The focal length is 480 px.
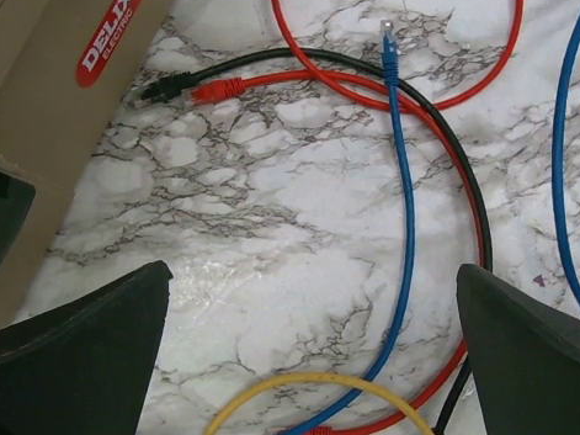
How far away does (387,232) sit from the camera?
33.3 centimetres

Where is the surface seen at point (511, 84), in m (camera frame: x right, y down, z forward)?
(0.167, -0.100, 0.347)

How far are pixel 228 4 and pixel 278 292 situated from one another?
0.708 ft

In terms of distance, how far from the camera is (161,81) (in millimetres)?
342

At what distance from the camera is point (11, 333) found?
9.7cm

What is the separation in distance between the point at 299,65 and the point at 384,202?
11.9 cm

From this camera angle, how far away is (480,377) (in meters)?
0.122

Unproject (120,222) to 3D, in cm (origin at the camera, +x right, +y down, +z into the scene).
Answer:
(-11.5, 0.3, 34.0)

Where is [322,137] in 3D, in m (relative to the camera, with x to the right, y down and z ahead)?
(0.023, -0.057, 0.345)

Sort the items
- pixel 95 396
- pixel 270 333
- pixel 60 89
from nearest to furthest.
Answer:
pixel 95 396
pixel 60 89
pixel 270 333

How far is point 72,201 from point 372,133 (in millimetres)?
214

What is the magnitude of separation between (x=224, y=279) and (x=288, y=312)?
1.92 inches

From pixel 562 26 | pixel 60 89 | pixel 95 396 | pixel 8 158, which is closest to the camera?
pixel 95 396

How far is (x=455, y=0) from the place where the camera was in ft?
1.178

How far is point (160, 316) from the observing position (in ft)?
0.484

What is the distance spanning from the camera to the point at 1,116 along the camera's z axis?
222mm

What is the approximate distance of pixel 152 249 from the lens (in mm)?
336

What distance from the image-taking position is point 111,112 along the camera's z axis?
33.6 centimetres

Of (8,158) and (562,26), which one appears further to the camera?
(562,26)

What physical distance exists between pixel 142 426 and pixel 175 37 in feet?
0.884

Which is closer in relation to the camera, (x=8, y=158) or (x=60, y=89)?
(x=8, y=158)

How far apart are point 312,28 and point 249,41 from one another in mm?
48

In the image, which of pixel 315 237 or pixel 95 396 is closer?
pixel 95 396
